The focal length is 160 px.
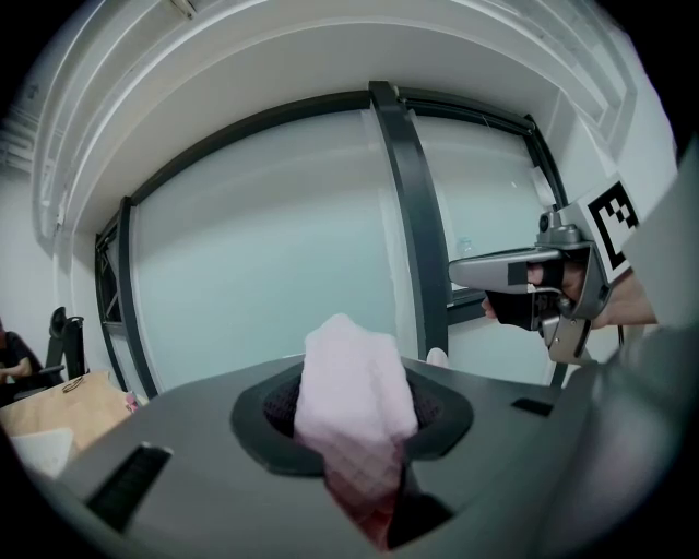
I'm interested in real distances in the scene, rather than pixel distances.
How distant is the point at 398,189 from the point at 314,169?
324mm

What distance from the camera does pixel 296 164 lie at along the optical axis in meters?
0.55

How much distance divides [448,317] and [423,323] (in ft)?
0.33

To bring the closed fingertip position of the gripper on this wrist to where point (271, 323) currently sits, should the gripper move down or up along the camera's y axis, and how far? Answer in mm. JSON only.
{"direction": "down", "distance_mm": 125}

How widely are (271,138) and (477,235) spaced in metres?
0.95

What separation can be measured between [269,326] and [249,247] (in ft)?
1.02

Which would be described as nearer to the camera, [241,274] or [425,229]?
[425,229]

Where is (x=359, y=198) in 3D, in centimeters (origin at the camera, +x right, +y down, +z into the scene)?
(3.4, -27.3, 54.7)

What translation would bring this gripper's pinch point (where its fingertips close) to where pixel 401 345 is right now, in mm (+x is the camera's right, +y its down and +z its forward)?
(173, 196, 433)

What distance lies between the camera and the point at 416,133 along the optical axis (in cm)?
44.7

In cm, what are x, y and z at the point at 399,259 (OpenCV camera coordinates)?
(16.6, -5.5, 54.2)

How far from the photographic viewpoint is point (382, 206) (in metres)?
0.55

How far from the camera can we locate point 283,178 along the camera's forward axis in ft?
1.82

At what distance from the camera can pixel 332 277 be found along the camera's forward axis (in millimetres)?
551

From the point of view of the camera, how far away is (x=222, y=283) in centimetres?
56.9

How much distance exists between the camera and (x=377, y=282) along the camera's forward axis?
547 mm

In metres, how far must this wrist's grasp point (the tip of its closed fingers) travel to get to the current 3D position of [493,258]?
0.13

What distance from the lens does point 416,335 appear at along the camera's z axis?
1.744 ft

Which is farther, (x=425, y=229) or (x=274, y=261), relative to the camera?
(x=274, y=261)

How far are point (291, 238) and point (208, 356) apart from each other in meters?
0.68

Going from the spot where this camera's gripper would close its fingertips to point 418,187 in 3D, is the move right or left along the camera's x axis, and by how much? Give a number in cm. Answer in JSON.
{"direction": "right", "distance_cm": 19.3}

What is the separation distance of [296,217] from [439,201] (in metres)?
0.53

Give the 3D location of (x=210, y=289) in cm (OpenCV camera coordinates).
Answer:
(-59.2, 6.1, 57.2)

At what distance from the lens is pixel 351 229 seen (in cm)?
54.9
